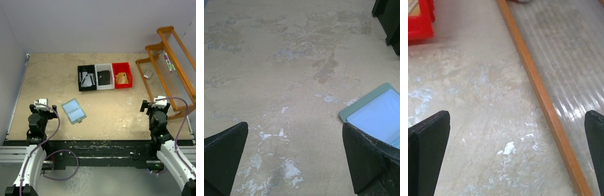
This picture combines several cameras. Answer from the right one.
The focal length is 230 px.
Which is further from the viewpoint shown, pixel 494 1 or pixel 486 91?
pixel 494 1

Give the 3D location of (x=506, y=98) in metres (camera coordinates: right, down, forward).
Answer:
(0.001, 0.001, 0.283)

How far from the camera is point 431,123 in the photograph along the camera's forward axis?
12.2 cm

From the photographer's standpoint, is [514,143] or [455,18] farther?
[455,18]

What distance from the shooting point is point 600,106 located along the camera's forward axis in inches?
11.08

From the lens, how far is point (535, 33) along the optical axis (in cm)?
33.9

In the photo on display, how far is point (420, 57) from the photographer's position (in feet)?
1.014

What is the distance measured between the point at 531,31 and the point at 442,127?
248 mm

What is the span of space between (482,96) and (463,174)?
0.094 m

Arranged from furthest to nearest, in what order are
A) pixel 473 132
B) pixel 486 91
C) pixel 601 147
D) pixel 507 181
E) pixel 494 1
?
pixel 494 1 → pixel 486 91 → pixel 473 132 → pixel 507 181 → pixel 601 147

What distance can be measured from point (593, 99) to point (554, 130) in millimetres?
84

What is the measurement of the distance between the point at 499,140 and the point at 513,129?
21mm

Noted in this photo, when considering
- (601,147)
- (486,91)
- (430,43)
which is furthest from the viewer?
(430,43)

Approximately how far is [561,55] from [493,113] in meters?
0.132

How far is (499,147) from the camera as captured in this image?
25.4cm

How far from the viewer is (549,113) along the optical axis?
9.57 inches

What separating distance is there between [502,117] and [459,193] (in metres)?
0.092

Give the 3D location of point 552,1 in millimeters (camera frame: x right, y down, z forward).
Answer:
(79, -163, 374)

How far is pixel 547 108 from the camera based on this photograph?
0.808 feet

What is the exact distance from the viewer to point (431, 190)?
0.122 meters

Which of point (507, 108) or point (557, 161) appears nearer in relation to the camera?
point (557, 161)

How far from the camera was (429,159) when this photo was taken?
0.119 meters

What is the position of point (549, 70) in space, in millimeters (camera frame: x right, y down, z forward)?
(60, -38, 307)
